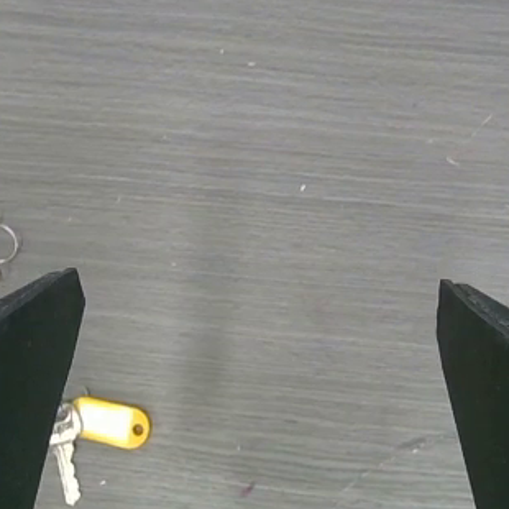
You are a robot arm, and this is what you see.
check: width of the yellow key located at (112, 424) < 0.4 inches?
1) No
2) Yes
1

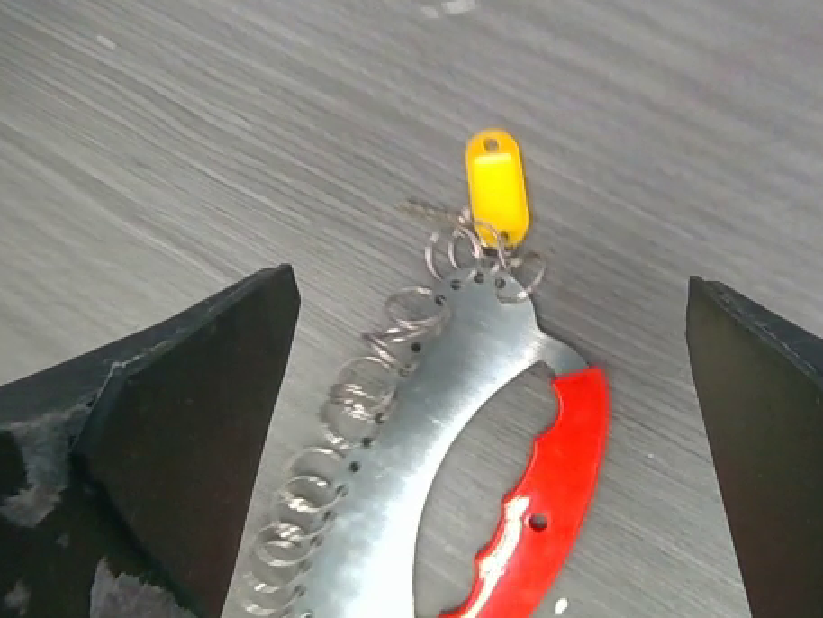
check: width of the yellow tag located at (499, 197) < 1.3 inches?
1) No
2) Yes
2

